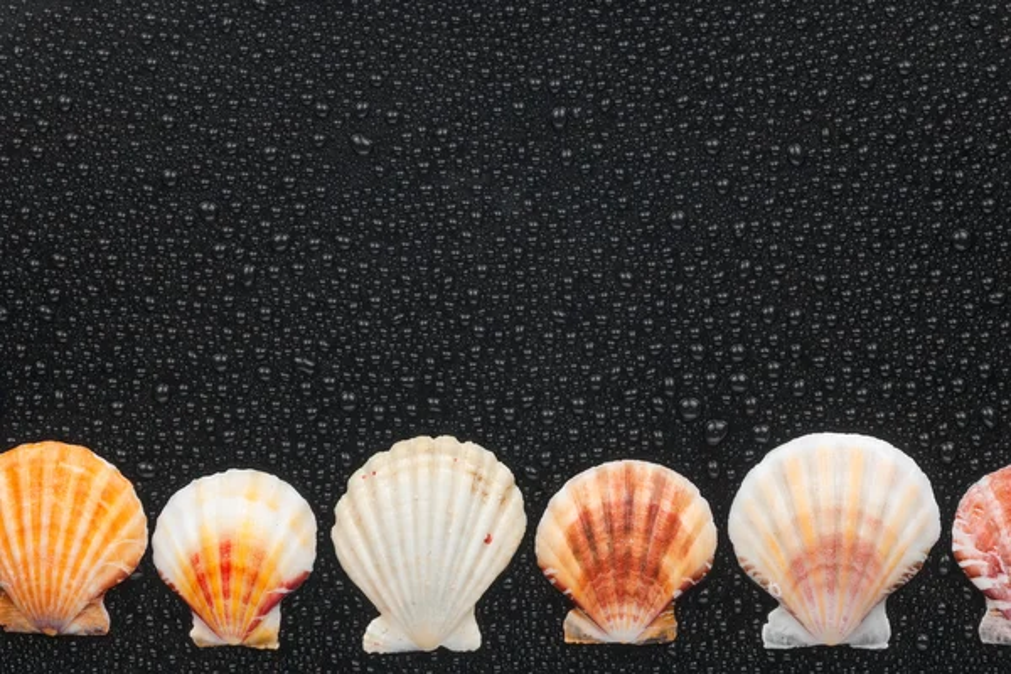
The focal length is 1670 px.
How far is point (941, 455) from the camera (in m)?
0.400
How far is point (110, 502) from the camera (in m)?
0.401
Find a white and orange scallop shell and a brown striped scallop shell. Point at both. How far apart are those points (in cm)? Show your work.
White and orange scallop shell: pixel (833, 536), depth ≈ 39.3 cm
Brown striped scallop shell: pixel (625, 550), depth ≈ 39.6 cm
Gap in the image plane ≈ 4.9 cm
Depth gap = 39.6 − 39.3 = 0.3 cm
Distance = √(gap in the image plane² + depth gap²) = √(4.9² + 0.3²) = 4.9 cm
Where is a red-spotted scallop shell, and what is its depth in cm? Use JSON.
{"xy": [235, 553], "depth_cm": 39.7}
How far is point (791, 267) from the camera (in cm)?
40.3
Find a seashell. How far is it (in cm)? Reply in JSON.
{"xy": [427, 540], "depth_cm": 39.7}
